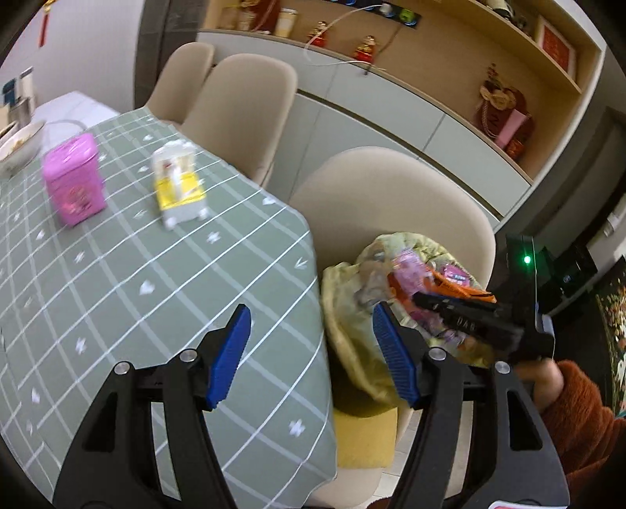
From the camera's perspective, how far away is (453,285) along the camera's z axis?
0.875ft

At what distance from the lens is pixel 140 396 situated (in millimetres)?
55

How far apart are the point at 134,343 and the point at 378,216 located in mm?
337

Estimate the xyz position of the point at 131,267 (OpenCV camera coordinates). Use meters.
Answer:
(-0.189, 0.019, 0.202)

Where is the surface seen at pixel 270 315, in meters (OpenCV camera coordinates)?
(-0.039, 0.064, 0.225)

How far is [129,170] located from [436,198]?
47.6cm

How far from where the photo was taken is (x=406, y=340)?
84 millimetres

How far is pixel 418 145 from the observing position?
2.411ft

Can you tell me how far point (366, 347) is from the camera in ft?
0.714

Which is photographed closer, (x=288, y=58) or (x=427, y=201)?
(x=427, y=201)

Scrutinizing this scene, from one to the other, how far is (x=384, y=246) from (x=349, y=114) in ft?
2.298

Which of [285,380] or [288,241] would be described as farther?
[288,241]

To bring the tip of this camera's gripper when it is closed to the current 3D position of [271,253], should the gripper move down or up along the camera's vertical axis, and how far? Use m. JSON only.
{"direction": "up", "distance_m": 0.030}

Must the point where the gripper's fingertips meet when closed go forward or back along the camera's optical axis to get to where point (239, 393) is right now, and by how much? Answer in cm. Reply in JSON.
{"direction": "forward", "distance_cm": 3.8}

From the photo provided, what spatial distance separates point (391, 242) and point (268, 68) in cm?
73.8

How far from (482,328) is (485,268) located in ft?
0.793

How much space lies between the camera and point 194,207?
0.844 feet

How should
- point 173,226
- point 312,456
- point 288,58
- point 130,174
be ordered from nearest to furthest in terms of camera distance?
point 312,456, point 173,226, point 130,174, point 288,58

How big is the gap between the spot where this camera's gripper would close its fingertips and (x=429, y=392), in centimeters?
8.1

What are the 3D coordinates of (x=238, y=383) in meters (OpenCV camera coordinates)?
(-0.061, 0.113, 0.174)

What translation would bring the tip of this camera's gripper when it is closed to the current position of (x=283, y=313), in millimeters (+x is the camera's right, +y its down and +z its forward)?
(-27, 28, 101)

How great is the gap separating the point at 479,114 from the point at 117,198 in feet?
3.996

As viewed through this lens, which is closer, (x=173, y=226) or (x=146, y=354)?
(x=146, y=354)

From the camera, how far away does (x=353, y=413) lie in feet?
1.152

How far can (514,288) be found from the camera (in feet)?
0.491

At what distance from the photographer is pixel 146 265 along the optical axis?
211 mm

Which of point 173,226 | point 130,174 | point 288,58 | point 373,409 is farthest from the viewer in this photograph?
point 288,58
